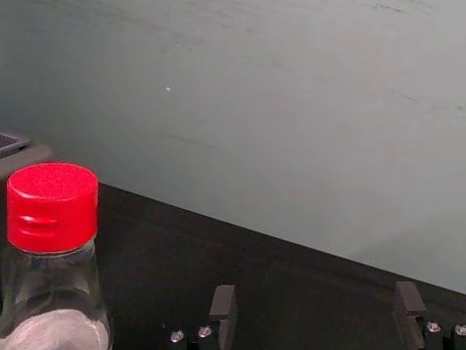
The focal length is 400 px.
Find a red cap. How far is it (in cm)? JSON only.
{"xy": [50, 195], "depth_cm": 13.4}
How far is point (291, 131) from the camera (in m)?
0.701
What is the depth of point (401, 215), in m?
0.715
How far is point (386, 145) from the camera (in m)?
0.678
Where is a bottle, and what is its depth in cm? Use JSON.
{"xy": [50, 335], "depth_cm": 16.4}
